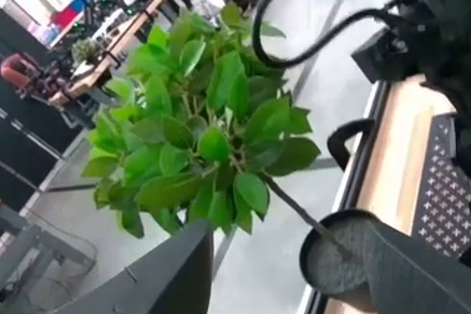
<question>Operator check: the round pot @ (333, 272) left or right of TCP?
a: right
b: left</question>
<answer>a</answer>
<question>Looking at this photo, what's the depth of the round pot @ (333, 272)?
a: 507 millimetres
b: 249 millimetres
c: 355 millimetres
d: 725 millimetres</question>
<answer>a</answer>
<question>How far above or below the gripper's pointing line is the round pot @ (333, 272) in the wrist camera image?
a: down by 237 millimetres
b: up by 237 millimetres</question>
<answer>a</answer>
